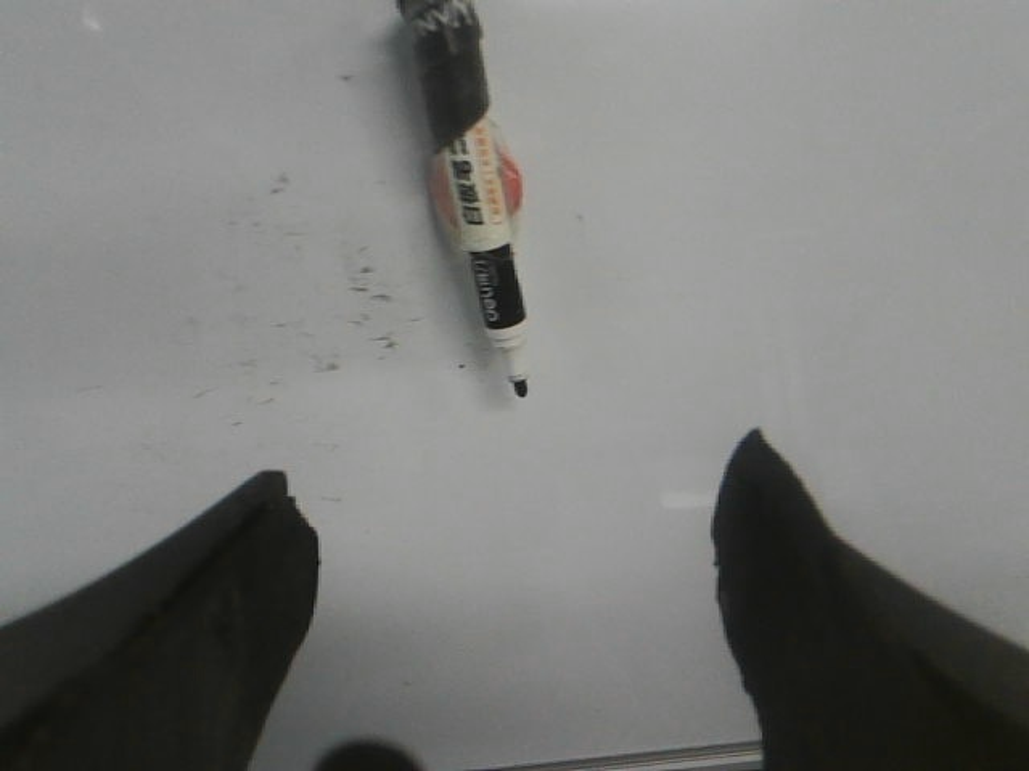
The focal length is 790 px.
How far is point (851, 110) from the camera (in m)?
0.264
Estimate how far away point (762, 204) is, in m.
0.275
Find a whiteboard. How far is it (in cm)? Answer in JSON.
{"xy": [774, 236], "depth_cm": 28.0}
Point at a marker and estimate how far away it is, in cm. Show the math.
Position in the image: (476, 180)
Edges: (436, 203), (520, 187)
Size in pixels = √((520 - 436)² + (203 - 187)²) = 86 px
True size ≈ 2.8 cm
Depth = focal length · true size / size in pixels = 790 · 2.8 / 86 = 25.7 cm
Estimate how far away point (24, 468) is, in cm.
29.4
